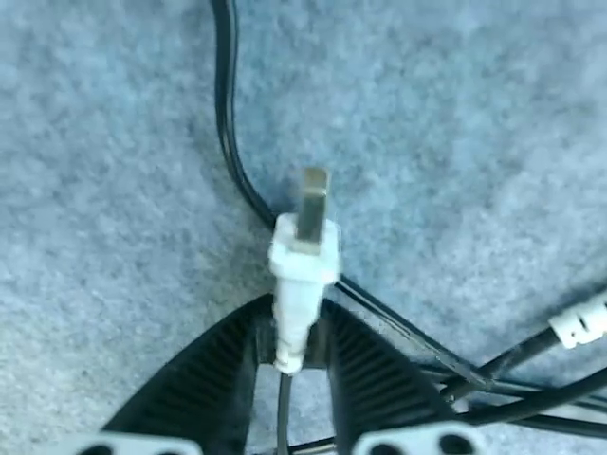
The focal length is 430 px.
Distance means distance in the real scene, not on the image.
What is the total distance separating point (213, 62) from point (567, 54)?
0.245 ft

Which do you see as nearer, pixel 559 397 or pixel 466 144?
pixel 466 144

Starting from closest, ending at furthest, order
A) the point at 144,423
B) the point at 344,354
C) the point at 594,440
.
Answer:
the point at 144,423 < the point at 344,354 < the point at 594,440

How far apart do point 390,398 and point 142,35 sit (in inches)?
3.56

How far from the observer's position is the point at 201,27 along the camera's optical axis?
0.089 meters

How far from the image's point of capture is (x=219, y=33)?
0.088m

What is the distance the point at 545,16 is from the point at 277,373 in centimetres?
11.2

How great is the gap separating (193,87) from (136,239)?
4.2 cm

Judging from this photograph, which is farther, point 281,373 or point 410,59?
point 281,373

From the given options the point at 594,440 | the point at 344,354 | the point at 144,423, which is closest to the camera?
the point at 144,423

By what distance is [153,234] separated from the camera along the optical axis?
0.110 m

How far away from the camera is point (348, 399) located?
0.087 m

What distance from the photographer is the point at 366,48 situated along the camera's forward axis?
9.0 cm

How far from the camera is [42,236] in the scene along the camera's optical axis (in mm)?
111

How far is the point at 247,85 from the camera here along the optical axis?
94 millimetres

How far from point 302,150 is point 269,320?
0.146ft

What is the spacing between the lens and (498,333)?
0.399 feet

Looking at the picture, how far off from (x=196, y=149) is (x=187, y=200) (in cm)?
1.3

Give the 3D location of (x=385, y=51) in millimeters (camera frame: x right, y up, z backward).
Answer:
(15, 37, -90)

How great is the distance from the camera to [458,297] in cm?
11.6

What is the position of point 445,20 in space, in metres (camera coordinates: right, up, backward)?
(0.027, 0.042, -0.087)

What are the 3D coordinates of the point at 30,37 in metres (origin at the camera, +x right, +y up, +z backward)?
(-0.059, 0.040, -0.090)

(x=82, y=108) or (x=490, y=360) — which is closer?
(x=82, y=108)
